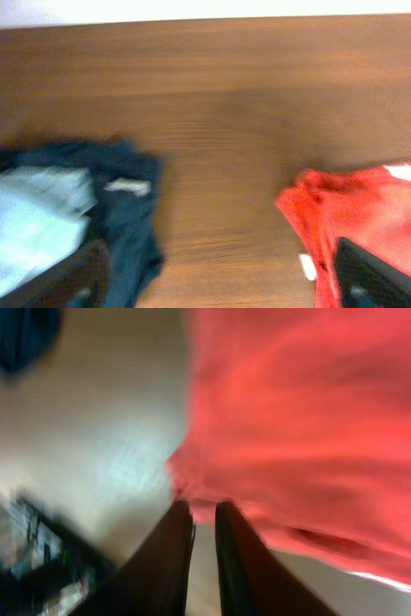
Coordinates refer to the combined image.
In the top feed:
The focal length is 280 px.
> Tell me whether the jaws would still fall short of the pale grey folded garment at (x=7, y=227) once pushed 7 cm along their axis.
Yep
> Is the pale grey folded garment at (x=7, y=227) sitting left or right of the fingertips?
Going by the photo, left.
